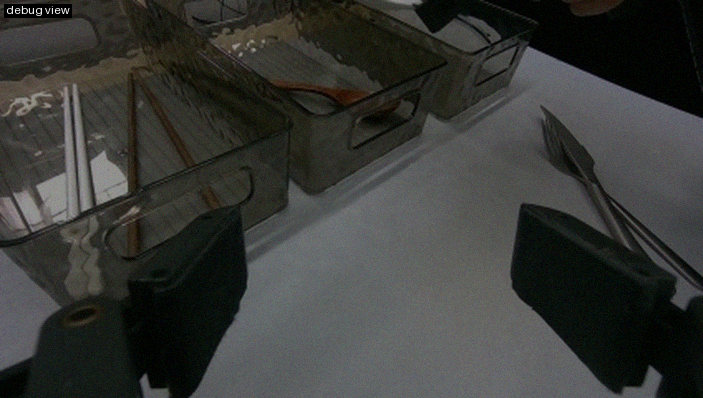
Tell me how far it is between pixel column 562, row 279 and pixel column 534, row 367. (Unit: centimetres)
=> 17.4
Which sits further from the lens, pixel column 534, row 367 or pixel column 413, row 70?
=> pixel column 413, row 70
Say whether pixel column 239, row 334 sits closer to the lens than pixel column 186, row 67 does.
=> yes
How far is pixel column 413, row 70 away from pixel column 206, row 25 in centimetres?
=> 24.3
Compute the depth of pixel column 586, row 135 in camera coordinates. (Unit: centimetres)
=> 40.5
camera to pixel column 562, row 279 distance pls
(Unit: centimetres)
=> 7.8
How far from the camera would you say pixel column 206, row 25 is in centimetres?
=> 40.4
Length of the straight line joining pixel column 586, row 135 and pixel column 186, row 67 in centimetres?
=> 42.4
